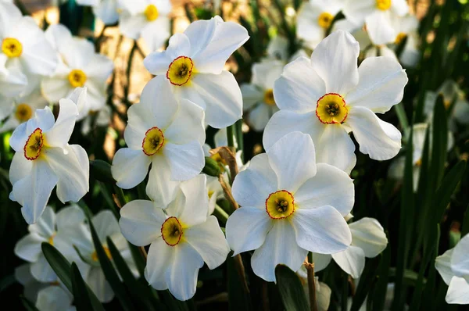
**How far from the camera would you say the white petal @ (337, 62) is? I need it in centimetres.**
about 41.2 cm

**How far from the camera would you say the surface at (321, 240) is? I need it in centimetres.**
about 39.4 cm

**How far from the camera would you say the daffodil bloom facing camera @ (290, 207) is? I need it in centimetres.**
about 40.3 cm

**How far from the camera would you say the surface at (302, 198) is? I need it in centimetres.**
about 40.7 cm

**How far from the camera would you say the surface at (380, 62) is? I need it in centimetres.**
about 41.5 cm

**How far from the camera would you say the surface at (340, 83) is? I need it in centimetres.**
about 41.5 cm

